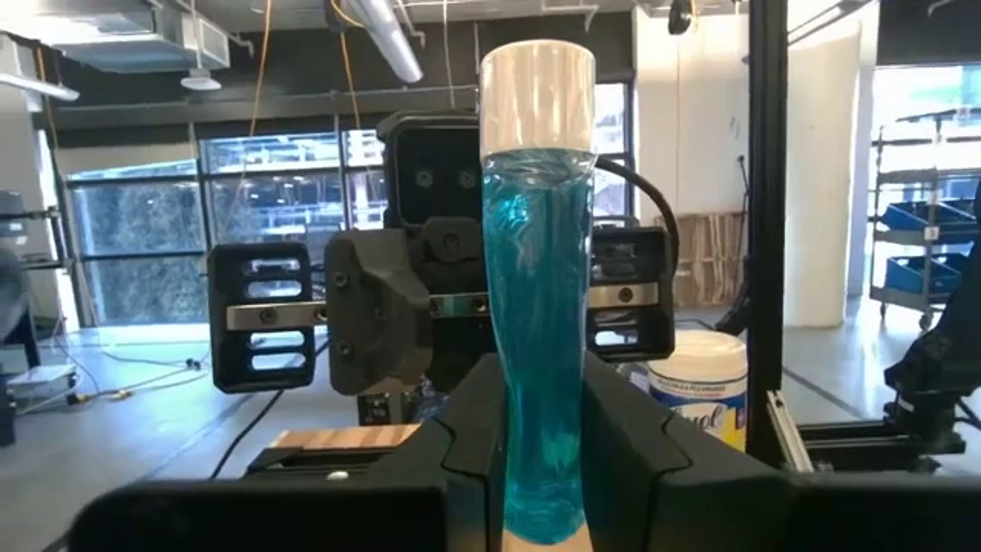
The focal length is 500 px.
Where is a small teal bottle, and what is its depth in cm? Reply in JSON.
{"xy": [537, 74], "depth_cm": 9.0}
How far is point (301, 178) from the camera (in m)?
4.799
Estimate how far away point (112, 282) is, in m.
4.904
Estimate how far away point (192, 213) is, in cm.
482.7
